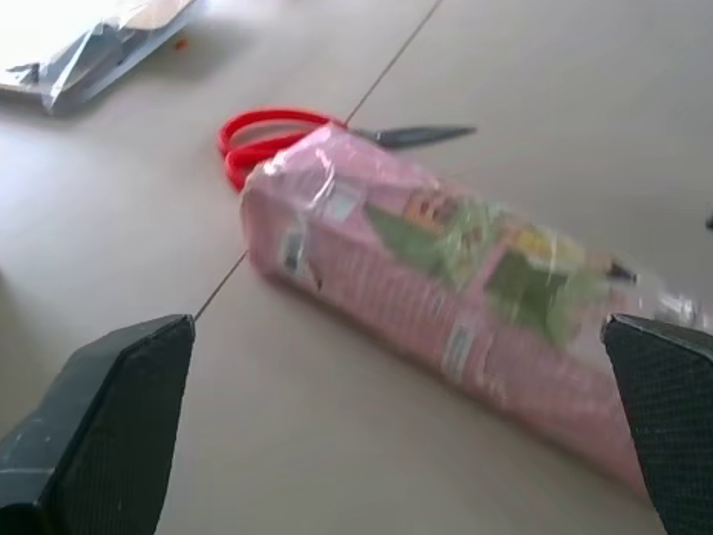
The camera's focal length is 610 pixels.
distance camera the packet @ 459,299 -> 0.234 m.
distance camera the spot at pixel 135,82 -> 0.442 m.
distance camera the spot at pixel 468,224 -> 0.247 m.
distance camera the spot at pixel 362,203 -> 0.257 m.
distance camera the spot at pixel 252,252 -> 0.294 m.
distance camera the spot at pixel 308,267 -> 0.271 m.
